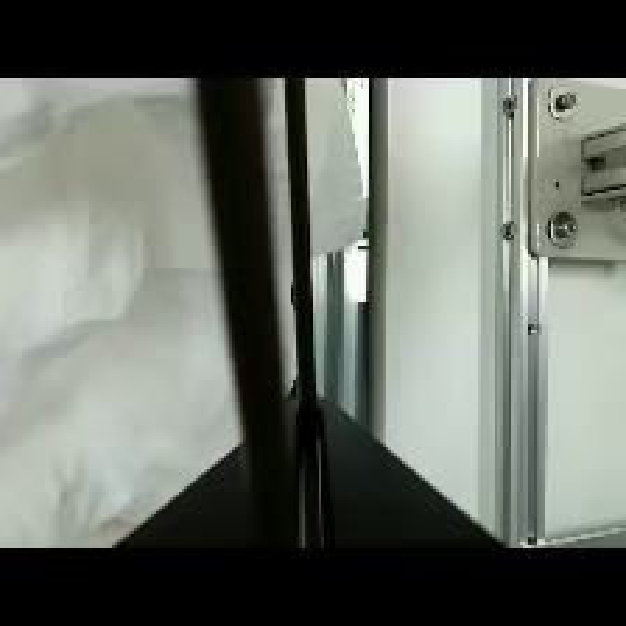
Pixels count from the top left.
line length the surface at [582, 191] to the surface at [568, 476] ... 161 mm.
line length the surface at [440, 102] to the surface at [518, 507] ... 223 mm.
line length the surface at [328, 384] to the surface at [364, 286] ... 52 mm.
